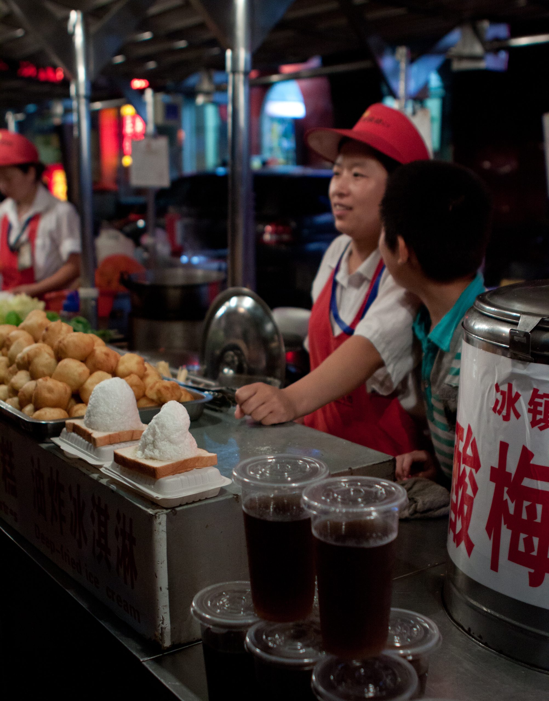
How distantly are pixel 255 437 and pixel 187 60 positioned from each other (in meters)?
5.56

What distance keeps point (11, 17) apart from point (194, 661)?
490 cm

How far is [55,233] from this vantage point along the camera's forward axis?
4328 mm

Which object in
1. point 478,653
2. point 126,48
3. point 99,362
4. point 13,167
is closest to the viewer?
point 478,653

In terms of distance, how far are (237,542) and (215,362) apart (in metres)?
1.11

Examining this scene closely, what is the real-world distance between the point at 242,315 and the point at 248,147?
926 mm

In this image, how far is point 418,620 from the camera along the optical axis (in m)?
0.95

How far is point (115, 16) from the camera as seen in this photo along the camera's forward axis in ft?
11.8

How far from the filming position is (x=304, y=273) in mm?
7656

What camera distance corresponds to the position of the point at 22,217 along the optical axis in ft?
14.4

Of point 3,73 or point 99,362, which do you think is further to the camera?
point 3,73

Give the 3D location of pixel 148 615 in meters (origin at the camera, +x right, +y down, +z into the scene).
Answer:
(-0.22, 0.46, 1.14)

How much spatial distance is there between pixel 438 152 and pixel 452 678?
7.45 metres

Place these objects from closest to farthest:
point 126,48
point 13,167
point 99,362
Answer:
1. point 99,362
2. point 13,167
3. point 126,48

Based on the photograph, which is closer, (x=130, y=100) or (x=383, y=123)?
(x=383, y=123)

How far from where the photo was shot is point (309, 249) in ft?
25.9

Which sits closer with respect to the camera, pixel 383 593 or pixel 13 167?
pixel 383 593

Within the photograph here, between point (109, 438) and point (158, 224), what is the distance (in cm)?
854

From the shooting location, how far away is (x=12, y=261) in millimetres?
4414

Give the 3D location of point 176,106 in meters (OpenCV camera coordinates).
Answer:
(-1.61, -4.03, 10.83)

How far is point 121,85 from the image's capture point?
732 centimetres

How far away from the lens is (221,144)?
13.3m

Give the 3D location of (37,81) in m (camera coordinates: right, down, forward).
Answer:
(-2.50, -2.84, 6.93)
